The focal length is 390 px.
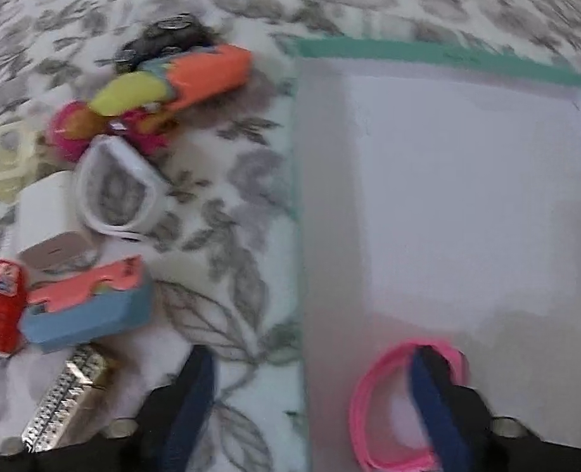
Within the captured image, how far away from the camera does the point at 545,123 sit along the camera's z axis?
0.227 metres

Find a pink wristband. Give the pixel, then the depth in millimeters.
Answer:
(378, 407), 160 millimeters

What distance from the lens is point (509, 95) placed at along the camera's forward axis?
236mm

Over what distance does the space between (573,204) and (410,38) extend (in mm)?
165

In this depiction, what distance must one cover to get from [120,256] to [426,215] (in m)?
0.166

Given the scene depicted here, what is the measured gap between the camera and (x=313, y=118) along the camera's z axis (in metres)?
0.226

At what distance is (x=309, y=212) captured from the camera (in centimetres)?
20.1

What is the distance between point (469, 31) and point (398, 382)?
0.919 ft

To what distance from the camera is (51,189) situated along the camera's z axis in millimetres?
185

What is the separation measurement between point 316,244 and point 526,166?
14.6 centimetres

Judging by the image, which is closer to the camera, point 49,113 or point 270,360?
point 270,360

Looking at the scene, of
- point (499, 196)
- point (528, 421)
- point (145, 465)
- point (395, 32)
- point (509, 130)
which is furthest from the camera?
point (395, 32)

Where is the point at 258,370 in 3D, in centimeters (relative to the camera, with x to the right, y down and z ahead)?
(-1.5, 6.2, 17.2)

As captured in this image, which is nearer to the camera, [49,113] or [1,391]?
[1,391]

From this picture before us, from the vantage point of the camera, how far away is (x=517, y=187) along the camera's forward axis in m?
0.206

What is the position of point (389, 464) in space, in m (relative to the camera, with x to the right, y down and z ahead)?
(0.041, 0.096, 0.140)

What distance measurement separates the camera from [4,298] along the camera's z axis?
0.558ft

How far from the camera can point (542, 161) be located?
213mm
